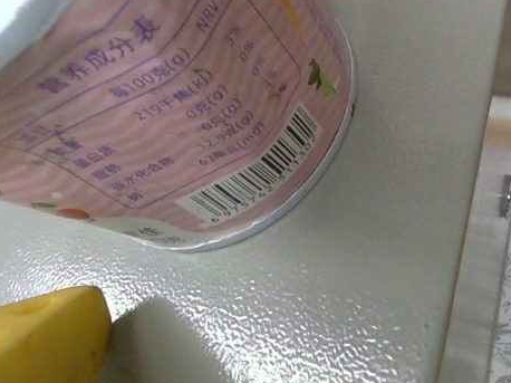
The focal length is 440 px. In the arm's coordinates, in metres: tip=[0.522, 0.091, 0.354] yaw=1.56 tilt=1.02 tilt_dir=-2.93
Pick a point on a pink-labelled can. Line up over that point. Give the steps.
Pink-labelled can: pixel (158, 75)
Going straight down, the gripper lands at: (325, 303)
Error right in the picture ≈ -0.001 m
Error up in the picture ≈ 0.017 m
Picture right, in the arm's axes = (cos(yaw), sin(yaw)) = (cos(1.56), sin(1.56)) = (0.011, 1.000)
Picture up, in the arm's axes = (-sin(yaw), cos(yaw)) = (-1.000, 0.011)
Move = error right × picture right + error up × picture up = -0.001 × (0.011, 1.000) + 0.017 × (-1.000, 0.011) = (-0.017, -0.001) m
Target = tip + move = (0.522, 0.091) + (-0.017, -0.001) = (0.505, 0.090) m
Distance to move = √((-0.017)² + (-0.001)²) = 0.017 m
Lined up to begin with (within 0.02 m)? 0.017 < 0.02, so yes
